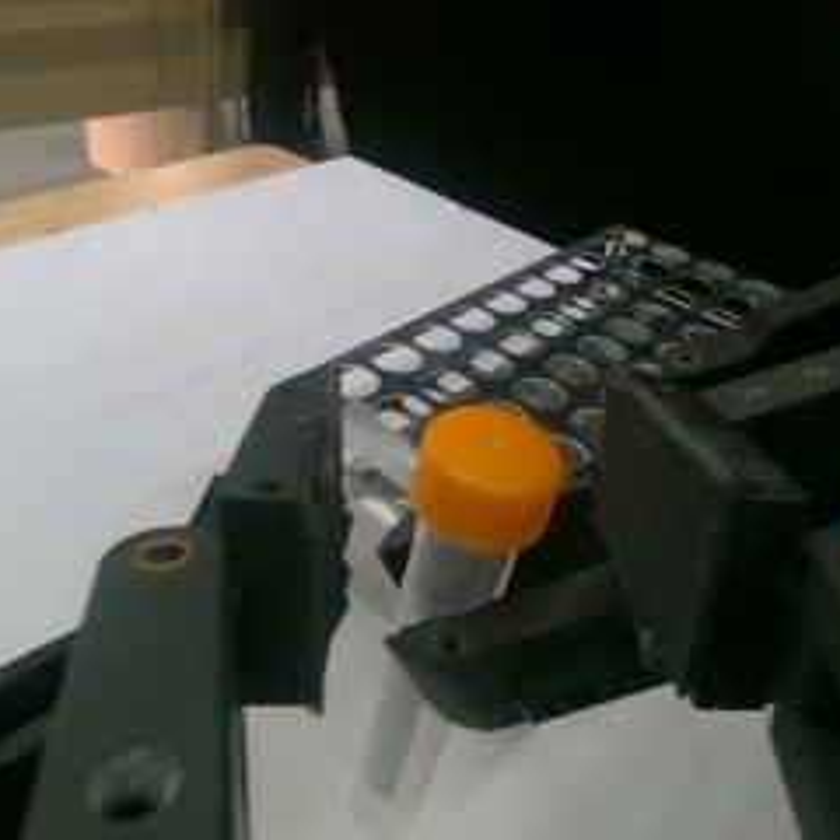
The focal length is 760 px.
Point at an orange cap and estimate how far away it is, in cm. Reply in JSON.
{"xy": [491, 463], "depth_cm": 10.4}
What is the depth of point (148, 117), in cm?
179.0
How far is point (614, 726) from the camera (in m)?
0.25
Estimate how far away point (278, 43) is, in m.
1.41
